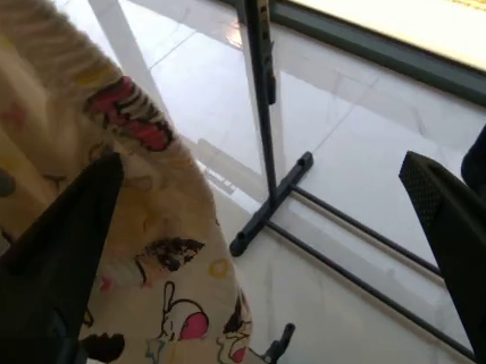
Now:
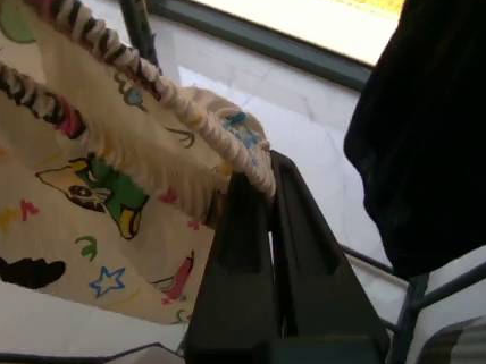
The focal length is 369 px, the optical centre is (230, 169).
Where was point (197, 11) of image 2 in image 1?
[305, 16]
